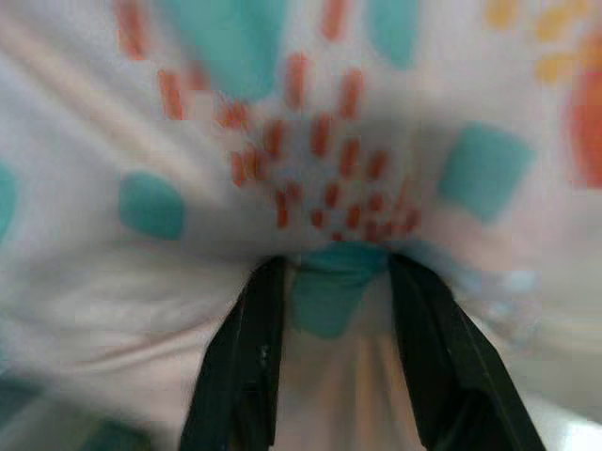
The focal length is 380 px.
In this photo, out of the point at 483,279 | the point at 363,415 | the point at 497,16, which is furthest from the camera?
the point at 363,415

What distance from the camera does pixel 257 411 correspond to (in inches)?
2.79

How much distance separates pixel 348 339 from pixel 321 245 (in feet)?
0.102

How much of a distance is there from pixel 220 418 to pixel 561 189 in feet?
0.254

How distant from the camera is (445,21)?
62 mm

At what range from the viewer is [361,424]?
110mm

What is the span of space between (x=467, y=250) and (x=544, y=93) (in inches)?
1.42

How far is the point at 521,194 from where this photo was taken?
7.8 centimetres

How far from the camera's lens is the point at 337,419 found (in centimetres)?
11.2

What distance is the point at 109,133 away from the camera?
72mm

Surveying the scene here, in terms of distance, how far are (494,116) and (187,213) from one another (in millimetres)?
64

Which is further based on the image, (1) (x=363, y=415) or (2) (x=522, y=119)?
(1) (x=363, y=415)

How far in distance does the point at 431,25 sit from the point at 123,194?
0.066 meters

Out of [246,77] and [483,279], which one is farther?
[483,279]

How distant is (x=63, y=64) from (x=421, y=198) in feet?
0.243

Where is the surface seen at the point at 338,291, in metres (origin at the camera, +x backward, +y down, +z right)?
(-0.100, 0.019, 0.010)

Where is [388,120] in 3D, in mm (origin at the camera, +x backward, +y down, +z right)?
(-72, -19, 16)

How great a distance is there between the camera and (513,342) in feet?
0.332

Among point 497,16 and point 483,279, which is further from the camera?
point 483,279

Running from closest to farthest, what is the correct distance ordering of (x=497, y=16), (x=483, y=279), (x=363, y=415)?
(x=497, y=16)
(x=483, y=279)
(x=363, y=415)

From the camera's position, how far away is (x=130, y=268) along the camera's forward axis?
91 mm

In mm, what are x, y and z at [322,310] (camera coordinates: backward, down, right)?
(-102, 24, 6)

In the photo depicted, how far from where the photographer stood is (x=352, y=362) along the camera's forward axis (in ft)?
0.355
